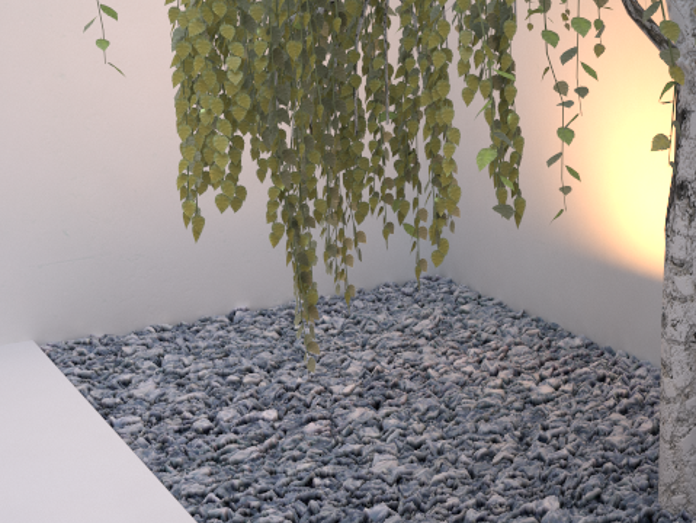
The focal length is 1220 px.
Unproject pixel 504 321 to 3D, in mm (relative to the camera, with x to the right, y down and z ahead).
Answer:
(532, 207, 4326)

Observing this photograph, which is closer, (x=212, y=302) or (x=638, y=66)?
(x=638, y=66)

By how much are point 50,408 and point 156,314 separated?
0.91 meters

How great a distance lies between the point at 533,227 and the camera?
430cm

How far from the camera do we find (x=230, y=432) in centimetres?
357

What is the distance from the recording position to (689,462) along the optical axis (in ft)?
8.72

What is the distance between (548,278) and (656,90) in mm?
948

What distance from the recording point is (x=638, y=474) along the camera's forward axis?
9.58 feet

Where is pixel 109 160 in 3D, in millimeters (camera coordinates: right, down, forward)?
(-763, -326, 4530)

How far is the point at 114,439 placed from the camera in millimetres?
3512

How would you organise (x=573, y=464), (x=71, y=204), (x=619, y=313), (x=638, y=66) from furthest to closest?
(x=71, y=204) > (x=619, y=313) > (x=638, y=66) > (x=573, y=464)

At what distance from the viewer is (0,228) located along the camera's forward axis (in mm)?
4446

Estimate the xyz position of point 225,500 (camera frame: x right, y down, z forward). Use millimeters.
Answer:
(-273, 572, 3084)

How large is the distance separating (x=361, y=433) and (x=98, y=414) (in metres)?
0.76

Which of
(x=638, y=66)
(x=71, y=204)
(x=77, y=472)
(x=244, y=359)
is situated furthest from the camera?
(x=71, y=204)

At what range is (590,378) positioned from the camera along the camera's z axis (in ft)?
12.0

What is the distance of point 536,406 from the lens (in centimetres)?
346

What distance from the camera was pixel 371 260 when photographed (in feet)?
16.2

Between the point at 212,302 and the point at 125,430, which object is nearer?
the point at 125,430

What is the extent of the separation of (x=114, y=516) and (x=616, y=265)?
1.67m

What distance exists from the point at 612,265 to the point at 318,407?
1.00 metres

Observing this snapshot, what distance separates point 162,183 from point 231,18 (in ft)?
9.51

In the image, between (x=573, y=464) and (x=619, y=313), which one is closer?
(x=573, y=464)
